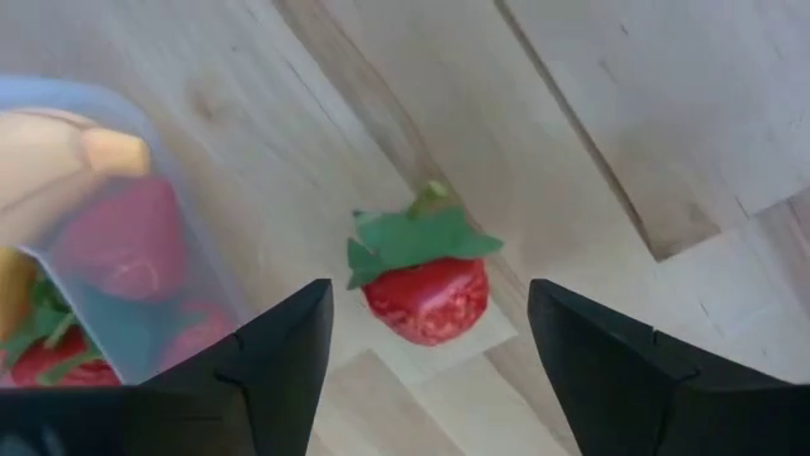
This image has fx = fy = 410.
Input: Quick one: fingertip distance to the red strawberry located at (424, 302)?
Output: 14 millimetres
